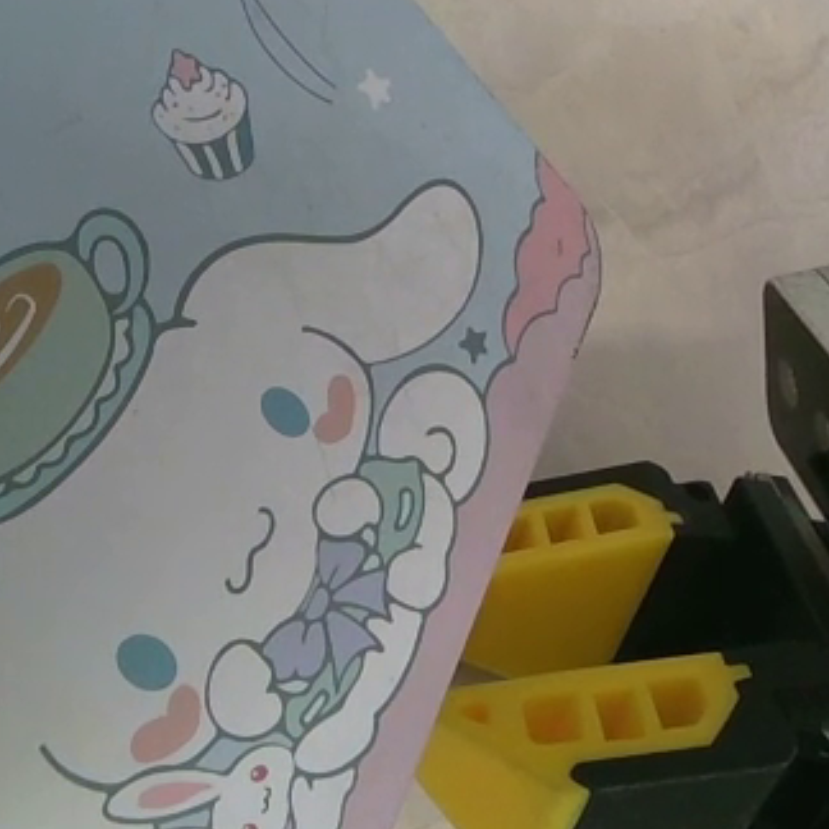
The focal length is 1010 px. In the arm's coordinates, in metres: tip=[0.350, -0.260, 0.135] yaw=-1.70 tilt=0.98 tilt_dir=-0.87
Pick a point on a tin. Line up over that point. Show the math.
Tin: pixel (34, 341)
Going straight down, the gripper lands at: (214, 658)
Offset right in the picture ≈ -0.025 m
Offset up in the picture ≈ 0.036 m
Picture right, in the arm's axes = (cos(yaw), sin(yaw)) = (cos(-1.70), sin(-1.70)) = (-0.129, -0.992)
Picture up, in the arm's axes = (-sin(yaw), cos(yaw)) = (0.992, -0.129)
Move = offset right × picture right + offset up × picture up = -0.025 × (-0.129, -0.992) + 0.036 × (0.992, -0.129) = (0.039, 0.020) m
Target = tip + move = (0.350, -0.260) + (0.039, 0.020) = (0.389, -0.240) m
Length of the move = √(0.039² + 0.020²) = 0.044 m
Lined up before moving (within 0.02 m)? 0.044 ≥ 0.02, so no
